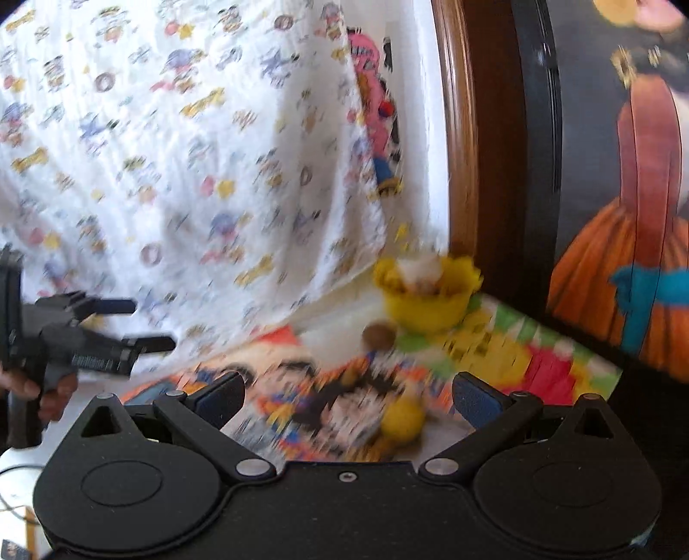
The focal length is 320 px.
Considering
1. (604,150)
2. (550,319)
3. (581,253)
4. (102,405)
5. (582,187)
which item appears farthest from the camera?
(550,319)

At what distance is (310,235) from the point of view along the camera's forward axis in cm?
58.1

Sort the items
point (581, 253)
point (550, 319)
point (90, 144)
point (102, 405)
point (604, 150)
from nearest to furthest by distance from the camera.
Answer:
point (102, 405), point (90, 144), point (604, 150), point (581, 253), point (550, 319)

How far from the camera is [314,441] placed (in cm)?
41.1

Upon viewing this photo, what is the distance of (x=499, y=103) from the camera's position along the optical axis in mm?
544

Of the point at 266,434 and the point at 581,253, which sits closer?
the point at 266,434

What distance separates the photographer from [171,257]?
435mm

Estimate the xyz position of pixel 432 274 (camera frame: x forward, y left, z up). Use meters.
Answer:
(0.558, -0.150, 0.039)

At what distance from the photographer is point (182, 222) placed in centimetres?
42.7

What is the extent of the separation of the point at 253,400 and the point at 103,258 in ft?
1.075

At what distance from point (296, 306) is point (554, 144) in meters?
0.689

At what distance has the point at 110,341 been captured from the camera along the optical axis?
0.687ft

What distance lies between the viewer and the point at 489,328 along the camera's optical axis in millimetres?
587

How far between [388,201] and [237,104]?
14.20 inches

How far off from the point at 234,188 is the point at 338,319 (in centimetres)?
35.0

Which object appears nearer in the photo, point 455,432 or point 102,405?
point 102,405

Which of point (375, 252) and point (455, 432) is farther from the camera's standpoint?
point (375, 252)

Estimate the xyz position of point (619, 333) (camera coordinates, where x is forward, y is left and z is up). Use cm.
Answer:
(57.2, -66.2, -9.0)

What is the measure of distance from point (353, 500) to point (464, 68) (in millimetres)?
682

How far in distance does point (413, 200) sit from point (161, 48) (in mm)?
590

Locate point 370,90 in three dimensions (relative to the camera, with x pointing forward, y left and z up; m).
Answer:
(0.536, -0.045, 0.400)

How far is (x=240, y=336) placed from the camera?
22.06 inches

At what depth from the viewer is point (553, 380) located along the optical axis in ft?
1.447
